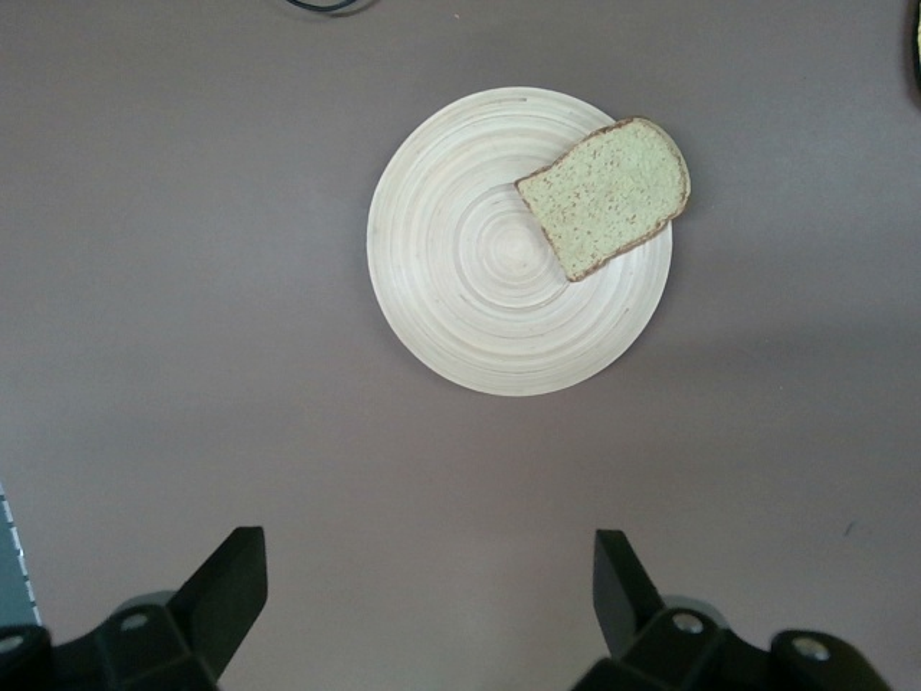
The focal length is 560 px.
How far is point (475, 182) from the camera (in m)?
0.568
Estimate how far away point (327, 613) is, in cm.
70.3
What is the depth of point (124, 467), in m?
0.699
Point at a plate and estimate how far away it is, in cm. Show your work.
Pixel: (478, 298)
Edges: (441, 111), (585, 378)
Span in pixels = √((585 − 441)² + (378 − 111)²) = 303 px
Real span ≈ 30.2 cm
Distance from the camera = focal length × real span / span in pixels = 560 × 30.2 / 303 = 55.8 cm
